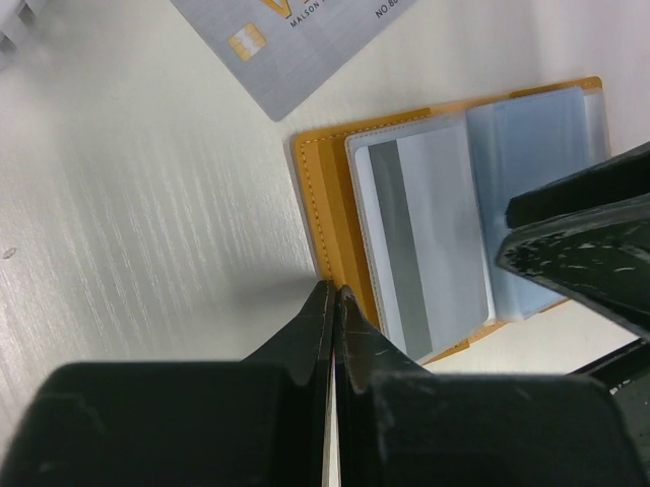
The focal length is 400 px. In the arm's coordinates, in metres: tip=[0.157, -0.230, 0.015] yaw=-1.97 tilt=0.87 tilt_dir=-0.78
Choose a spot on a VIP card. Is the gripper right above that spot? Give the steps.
VIP card: at (282, 46)
Going straight down, the gripper lands at: (327, 292)
Offset right in the picture: about -0.017 m
Offset up in the picture: about 0.089 m
Picture right, in the arm's axes = (cos(yaw), sin(yaw)) = (cos(-1.97), sin(-1.97)) = (-0.389, -0.921)
Picture up, in the arm's axes = (-sin(yaw), cos(yaw)) = (0.921, -0.389)
Move = offset right * picture right + offset up * picture up = -0.017 * (-0.389, -0.921) + 0.089 * (0.921, -0.389) = (0.089, -0.019) m
Goal = tip + move = (0.157, -0.230) + (0.089, -0.019) = (0.246, -0.249) m
Distance to move = sqrt(0.089^2 + (-0.019)^2) = 0.091 m
Lined up (within 0.02 m)? 0.091 >= 0.02, so no
